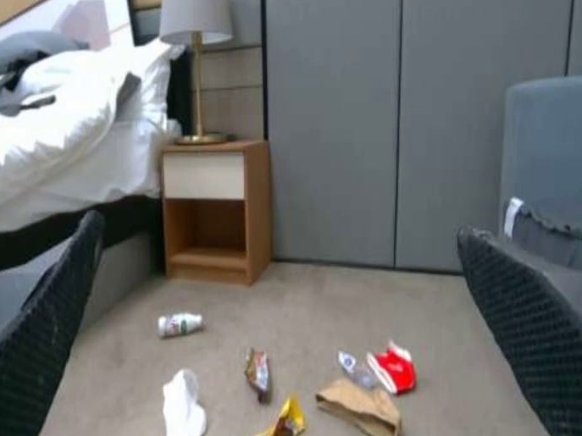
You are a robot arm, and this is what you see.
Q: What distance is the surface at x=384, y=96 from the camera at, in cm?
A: 170.1 centimetres
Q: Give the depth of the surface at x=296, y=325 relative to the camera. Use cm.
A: 131.6 centimetres
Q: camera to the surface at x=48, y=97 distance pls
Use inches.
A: 48.8 inches
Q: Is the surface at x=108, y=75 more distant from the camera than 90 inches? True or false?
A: false
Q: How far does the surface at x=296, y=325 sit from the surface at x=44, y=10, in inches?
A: 65.6 inches
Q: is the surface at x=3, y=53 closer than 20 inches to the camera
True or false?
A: false
